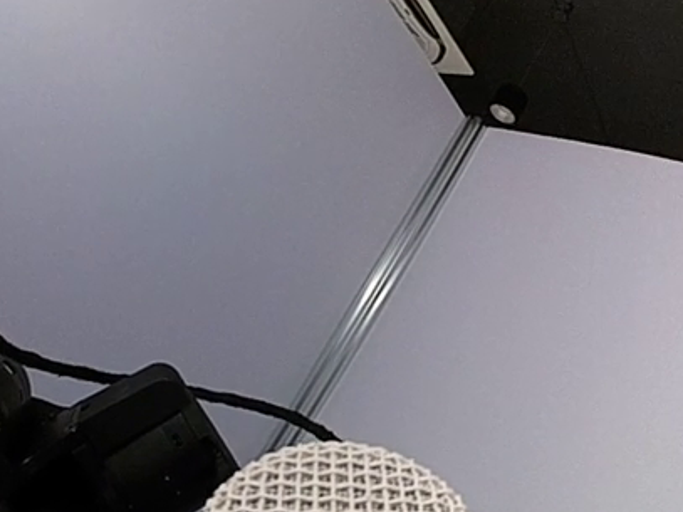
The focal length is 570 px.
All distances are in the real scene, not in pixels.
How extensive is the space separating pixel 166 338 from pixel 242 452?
0.237m

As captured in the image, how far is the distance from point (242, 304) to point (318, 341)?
0.157 metres

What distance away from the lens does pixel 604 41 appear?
2.861 m

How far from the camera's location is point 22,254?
51.5cm

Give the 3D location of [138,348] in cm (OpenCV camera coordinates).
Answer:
(-23.7, 10.6, 63.4)

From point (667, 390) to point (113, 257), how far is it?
63.7 cm

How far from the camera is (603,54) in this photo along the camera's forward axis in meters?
2.942

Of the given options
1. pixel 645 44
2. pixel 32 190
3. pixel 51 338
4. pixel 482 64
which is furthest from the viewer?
pixel 482 64

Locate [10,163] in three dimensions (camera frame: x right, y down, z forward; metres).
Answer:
(-0.319, -0.094, 0.487)

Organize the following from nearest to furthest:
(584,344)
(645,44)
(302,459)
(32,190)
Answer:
(302,459), (32,190), (584,344), (645,44)

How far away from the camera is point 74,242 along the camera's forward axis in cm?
55.2

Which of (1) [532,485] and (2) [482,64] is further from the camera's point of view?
(2) [482,64]

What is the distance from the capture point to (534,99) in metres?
3.582

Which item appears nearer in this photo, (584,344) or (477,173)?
(584,344)

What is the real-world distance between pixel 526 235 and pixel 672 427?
0.333m

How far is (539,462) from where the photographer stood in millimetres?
615

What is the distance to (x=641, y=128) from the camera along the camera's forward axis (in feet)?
10.227

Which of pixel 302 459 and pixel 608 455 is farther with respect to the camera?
pixel 608 455

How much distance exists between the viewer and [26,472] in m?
0.203

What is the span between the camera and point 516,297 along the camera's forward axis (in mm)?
740

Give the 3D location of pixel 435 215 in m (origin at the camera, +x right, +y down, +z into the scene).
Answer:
(0.146, -0.063, 0.885)

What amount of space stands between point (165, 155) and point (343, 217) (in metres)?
0.286

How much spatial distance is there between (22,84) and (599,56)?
323.3 centimetres
